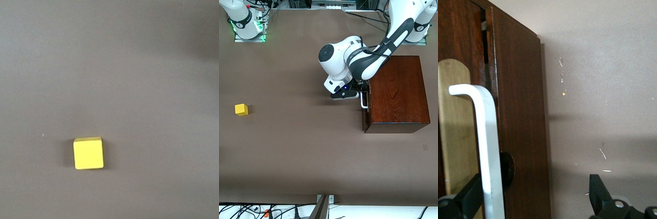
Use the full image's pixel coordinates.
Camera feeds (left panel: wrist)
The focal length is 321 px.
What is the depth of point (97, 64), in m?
0.592
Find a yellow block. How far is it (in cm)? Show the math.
Location: (88, 153)
Opposite edges: (87, 137), (89, 168)
Apparent span = √((89 - 87)² + (168 - 137)²) = 31 px
Physical span ≈ 5.5 cm
Depth = focal length · physical span / apparent span = 321 · 5.5 / 31 = 57.0 cm
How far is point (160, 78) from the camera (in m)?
0.593
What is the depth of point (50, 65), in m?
0.593
